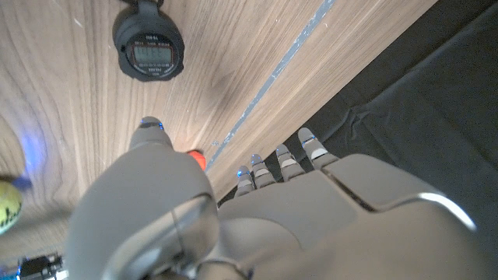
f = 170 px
estimated depth of the stopwatch near (148, 49) (cm):
16.1
deeper object, pixel (71, 149) vs pixel (338, 101):
pixel (338, 101)
est. distance the stopwatch near (148, 49) to pixel (71, 149) (cm):
18.4
pixel (62, 125) → pixel (328, 112) length (cm):
52.4
range to pixel (215, 100) (cm):
28.3
distance from camera to pixel (62, 125) (cm):
20.1
